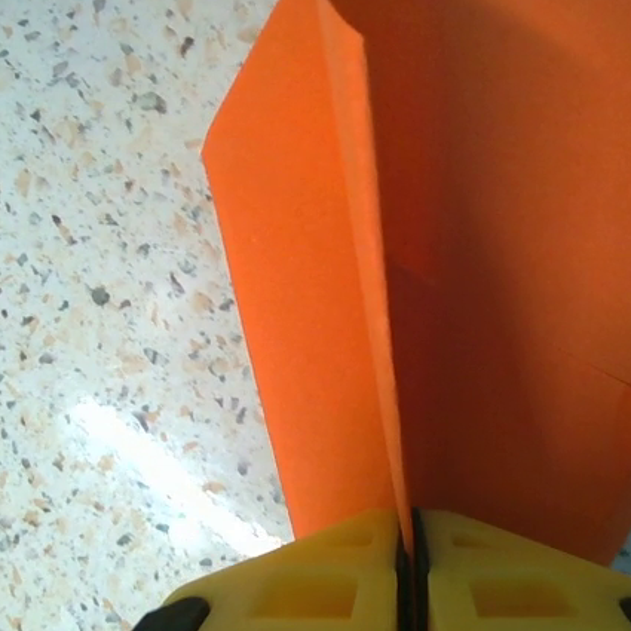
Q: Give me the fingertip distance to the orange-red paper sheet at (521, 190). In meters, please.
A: 0.058m
